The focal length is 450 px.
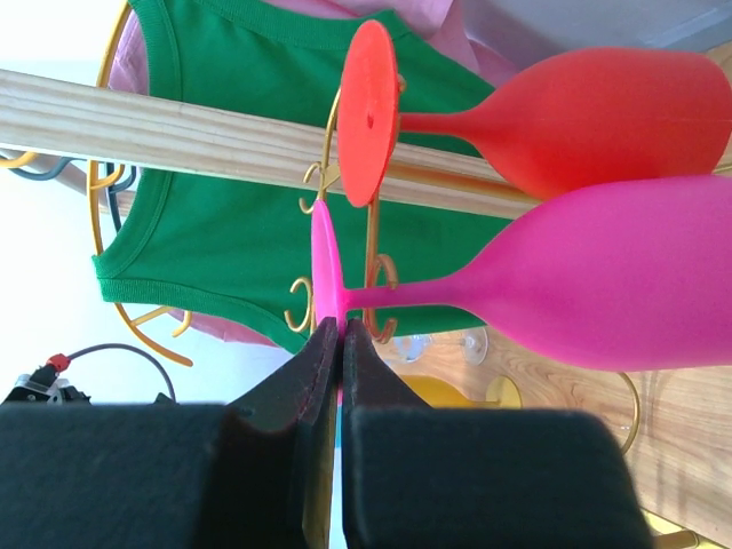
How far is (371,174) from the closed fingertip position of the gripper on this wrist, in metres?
0.07

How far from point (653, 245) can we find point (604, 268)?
15 millimetres

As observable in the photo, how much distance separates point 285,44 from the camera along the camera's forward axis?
34.3 cm

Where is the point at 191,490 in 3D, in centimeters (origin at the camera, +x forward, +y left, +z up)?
(3.0, 1.2, -1.5)

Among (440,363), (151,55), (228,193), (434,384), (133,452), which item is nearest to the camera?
(133,452)

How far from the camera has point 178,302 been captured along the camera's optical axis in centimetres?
40.0

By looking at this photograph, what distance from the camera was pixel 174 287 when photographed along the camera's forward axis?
1.300ft

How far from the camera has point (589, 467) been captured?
31mm

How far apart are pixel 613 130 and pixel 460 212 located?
0.830ft

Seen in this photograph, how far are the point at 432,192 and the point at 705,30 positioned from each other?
0.975ft

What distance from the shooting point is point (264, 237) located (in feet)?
1.33

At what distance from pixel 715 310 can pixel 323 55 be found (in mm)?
317

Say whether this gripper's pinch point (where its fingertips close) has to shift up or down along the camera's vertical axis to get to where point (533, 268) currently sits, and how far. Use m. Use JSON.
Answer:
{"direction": "up", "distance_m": 0.021}

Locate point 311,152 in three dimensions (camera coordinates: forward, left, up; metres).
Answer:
(0.342, 0.039, 0.091)

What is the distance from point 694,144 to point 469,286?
0.12 m

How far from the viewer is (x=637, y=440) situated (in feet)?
1.37

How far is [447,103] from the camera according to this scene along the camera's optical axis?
38.2 centimetres

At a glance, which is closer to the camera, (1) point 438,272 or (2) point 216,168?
(2) point 216,168

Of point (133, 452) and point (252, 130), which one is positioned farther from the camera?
point (252, 130)

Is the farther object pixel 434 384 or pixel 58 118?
pixel 434 384

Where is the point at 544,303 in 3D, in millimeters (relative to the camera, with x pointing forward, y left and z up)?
(142, -58, -10)

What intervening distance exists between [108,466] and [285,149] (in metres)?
0.33

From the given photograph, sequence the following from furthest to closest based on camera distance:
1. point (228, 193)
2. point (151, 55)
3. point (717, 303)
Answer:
point (228, 193) > point (151, 55) > point (717, 303)

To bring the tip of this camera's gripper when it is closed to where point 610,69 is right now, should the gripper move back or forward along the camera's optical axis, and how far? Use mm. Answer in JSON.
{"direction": "forward", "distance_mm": 38}

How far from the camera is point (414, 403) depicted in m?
0.08

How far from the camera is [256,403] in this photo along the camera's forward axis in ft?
0.26

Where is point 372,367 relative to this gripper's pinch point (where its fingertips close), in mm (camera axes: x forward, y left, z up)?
(-50, -9, -2)
